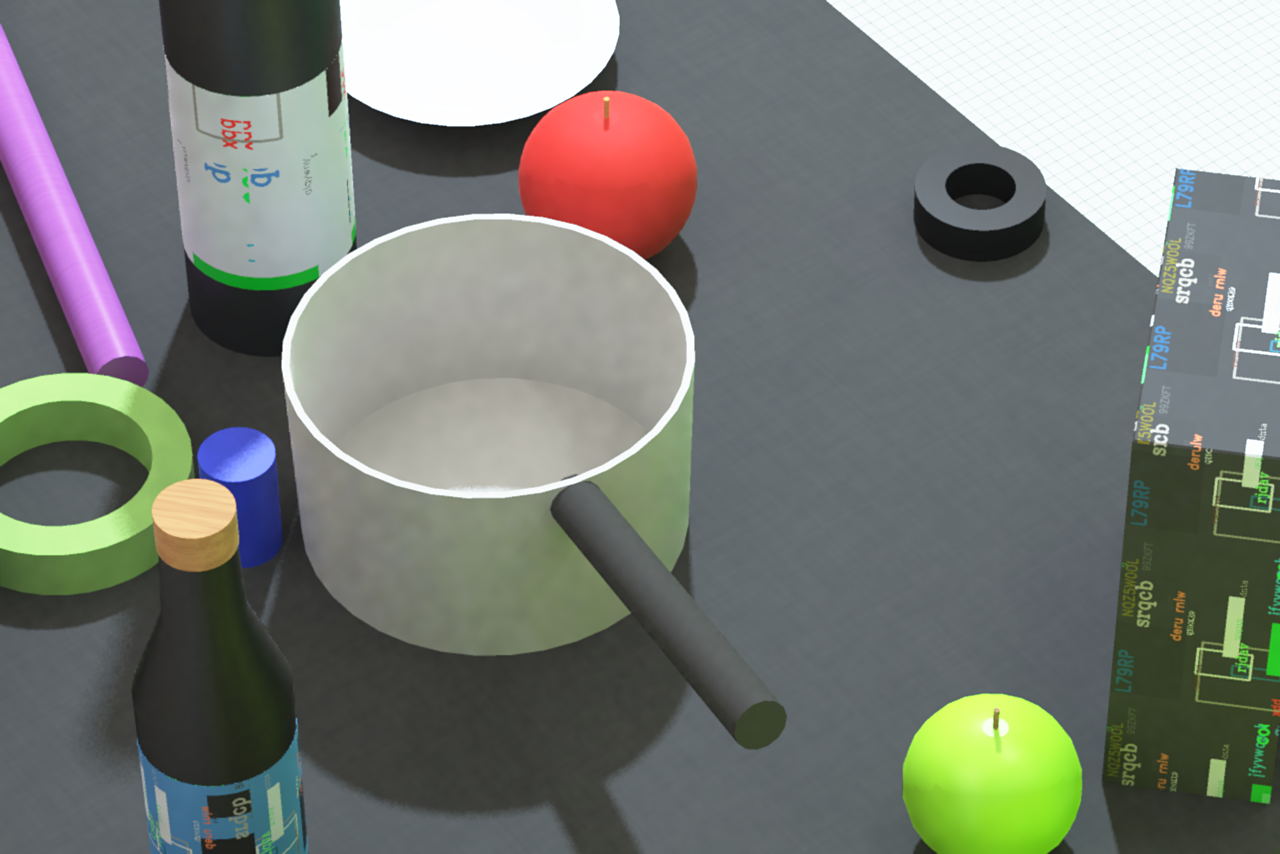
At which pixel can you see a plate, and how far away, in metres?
(473,55), 2.237 metres

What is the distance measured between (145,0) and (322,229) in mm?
266

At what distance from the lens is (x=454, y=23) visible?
2254 millimetres

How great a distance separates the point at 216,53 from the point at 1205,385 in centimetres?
45.0

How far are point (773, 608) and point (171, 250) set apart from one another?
34.9cm

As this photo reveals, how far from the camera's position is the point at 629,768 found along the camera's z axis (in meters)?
1.922

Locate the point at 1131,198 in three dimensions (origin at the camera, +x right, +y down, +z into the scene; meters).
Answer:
(0.358, -0.166, 3.470)

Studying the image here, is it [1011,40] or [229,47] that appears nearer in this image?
[229,47]

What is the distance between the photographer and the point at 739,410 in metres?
2.070

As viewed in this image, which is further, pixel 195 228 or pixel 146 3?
pixel 146 3

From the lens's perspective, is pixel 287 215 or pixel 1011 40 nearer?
pixel 287 215

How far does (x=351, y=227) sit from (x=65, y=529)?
0.197 meters

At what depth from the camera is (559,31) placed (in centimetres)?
224.5

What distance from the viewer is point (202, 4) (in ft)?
6.452

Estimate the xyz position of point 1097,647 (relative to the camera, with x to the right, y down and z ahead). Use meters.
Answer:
(0.189, 0.091, 1.968)

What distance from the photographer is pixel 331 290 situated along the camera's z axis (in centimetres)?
199.9

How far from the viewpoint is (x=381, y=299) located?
2.028 m

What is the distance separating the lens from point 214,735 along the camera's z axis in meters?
1.747
